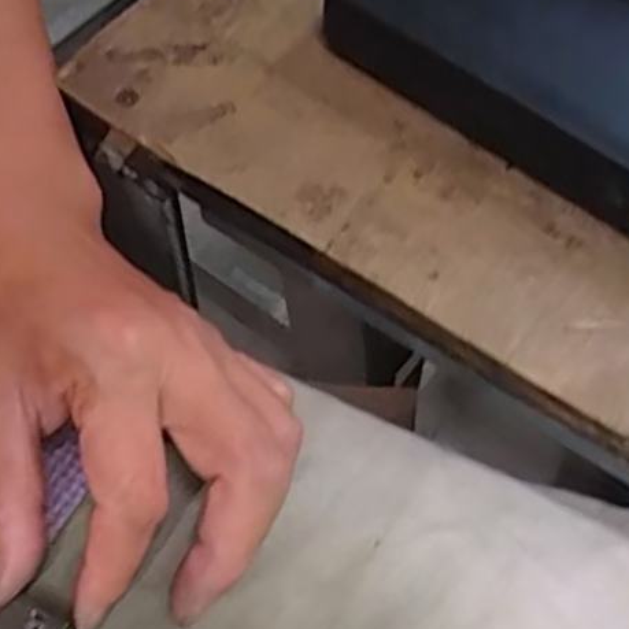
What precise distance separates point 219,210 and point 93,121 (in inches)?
2.28

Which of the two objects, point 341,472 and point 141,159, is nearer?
point 341,472

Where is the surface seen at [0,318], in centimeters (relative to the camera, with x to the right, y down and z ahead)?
(-8.3, 0.2, 23.4)

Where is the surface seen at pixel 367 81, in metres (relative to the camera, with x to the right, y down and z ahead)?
(0.019, -0.080, 0.312)

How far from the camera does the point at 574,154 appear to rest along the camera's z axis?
27.3 cm

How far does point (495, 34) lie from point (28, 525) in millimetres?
208

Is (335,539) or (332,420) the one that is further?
(332,420)

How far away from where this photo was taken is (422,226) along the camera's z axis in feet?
0.915

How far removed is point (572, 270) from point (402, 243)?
5.4cm

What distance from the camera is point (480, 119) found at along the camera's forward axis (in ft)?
0.958

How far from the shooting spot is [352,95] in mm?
311

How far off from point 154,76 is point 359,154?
0.256 ft

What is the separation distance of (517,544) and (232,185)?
0.144 metres

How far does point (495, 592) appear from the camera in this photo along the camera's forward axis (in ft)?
0.800

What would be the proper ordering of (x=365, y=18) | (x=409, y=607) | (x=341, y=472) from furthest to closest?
1. (x=365, y=18)
2. (x=341, y=472)
3. (x=409, y=607)

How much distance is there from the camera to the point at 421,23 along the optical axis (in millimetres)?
295

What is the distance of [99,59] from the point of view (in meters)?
0.319

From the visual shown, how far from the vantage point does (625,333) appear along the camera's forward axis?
0.260 metres

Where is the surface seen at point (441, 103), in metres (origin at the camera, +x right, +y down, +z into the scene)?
(0.043, -0.069, 0.298)

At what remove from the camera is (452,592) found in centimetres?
24.3

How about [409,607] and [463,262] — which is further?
[463,262]

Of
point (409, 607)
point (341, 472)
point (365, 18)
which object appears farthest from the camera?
point (365, 18)

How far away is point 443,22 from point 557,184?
6.5 cm
